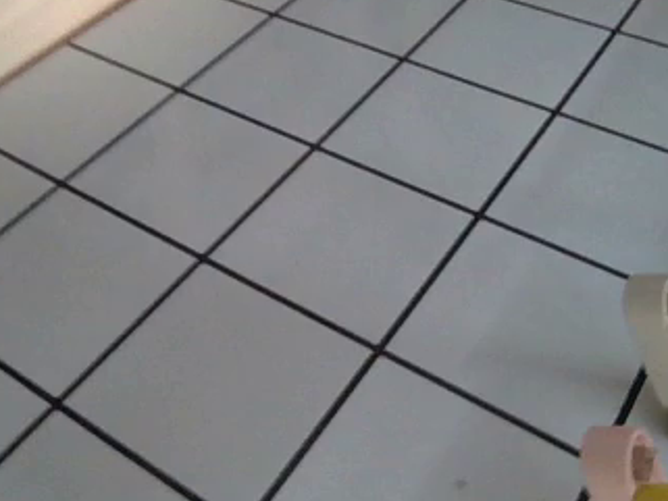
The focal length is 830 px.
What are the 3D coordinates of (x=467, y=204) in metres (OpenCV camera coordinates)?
(0.068, -0.024, 0.430)

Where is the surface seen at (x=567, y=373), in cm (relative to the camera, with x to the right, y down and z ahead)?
(9.9, 5.2, 36.0)

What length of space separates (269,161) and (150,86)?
0.104m

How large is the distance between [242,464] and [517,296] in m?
0.149

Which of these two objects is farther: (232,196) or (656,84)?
(656,84)

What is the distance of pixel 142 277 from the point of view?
0.396 meters

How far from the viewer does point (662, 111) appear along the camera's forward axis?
1.580 feet

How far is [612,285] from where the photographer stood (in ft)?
1.288

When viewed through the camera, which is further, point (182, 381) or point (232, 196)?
point (232, 196)

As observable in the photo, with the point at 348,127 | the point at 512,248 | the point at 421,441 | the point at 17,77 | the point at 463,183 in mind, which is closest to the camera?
the point at 421,441

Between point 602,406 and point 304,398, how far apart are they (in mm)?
123

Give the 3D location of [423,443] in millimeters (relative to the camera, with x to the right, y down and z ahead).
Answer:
(36, 78, 337)

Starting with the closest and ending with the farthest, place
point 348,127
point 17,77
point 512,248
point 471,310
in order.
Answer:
point 471,310
point 512,248
point 348,127
point 17,77

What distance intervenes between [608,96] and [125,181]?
284 millimetres

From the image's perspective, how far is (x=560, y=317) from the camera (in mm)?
380

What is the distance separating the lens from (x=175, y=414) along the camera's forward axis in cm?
34.5

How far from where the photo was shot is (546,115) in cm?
47.9

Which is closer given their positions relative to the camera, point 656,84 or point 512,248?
point 512,248

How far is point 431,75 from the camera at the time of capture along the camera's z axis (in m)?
0.505

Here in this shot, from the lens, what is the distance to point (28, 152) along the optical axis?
1.503 ft

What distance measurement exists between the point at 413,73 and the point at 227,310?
8.25 inches

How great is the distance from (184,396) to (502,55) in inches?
11.92

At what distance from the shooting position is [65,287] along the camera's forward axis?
391 mm
